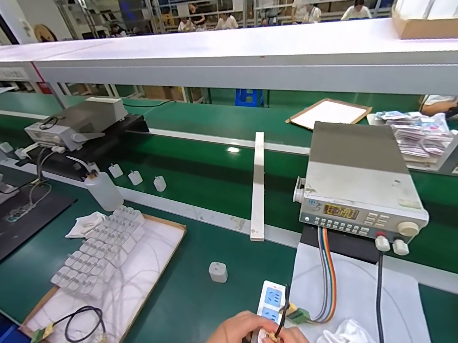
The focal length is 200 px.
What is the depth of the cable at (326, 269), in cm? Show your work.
Opposite edges: (326, 229), (320, 323)
True size ≈ 21.8 cm
Size in the image = √((326 − 320)² + (323 − 229)²) = 94 px
Distance from the camera = focal length × true size ÷ size in the image = 200 × 21.8 ÷ 94 = 46.4 cm
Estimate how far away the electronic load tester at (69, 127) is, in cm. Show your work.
Opposite edges: (34, 142), (122, 101)
True size ≈ 44.5 cm
Size in the image = √((122 − 34)² + (142 − 101)²) = 97 px
Distance from the camera = focal length × true size ÷ size in the image = 200 × 44.5 ÷ 97 = 91.8 cm
